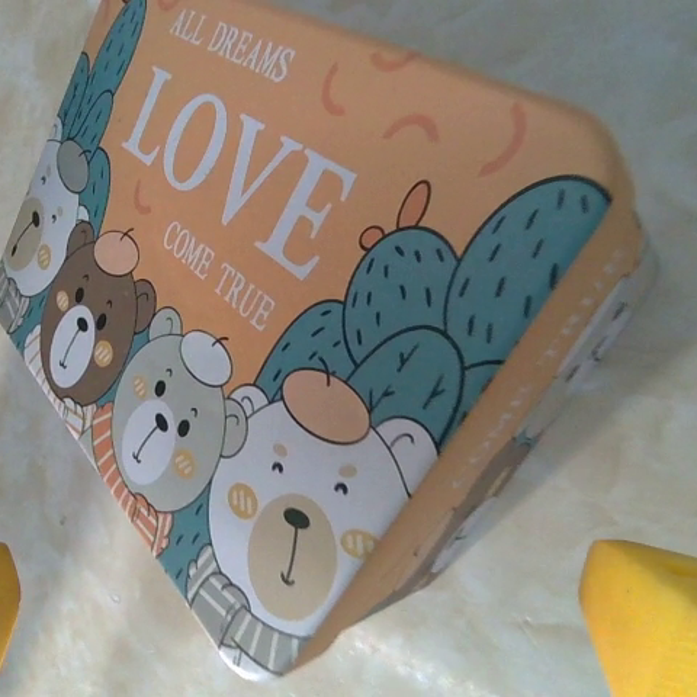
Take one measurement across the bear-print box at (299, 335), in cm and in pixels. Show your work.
Real size ≈ 12.9 cm
Edge pixels: (193, 612), (409, 52)
Apparent size = √((409 - 193)² + (612 - 52)²) = 600 px
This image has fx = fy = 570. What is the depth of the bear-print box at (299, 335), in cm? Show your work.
Distance from the camera = focal length · real size / apparent size = 570 · 12.9 / 600 = 12.3 cm
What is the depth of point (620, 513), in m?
0.144
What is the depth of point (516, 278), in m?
0.093
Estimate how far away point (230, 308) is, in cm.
13.4
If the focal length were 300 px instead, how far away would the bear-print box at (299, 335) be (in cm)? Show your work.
Distance from the camera = focal length · real size / apparent size = 300 · 12.9 / 600 = 6.5 cm
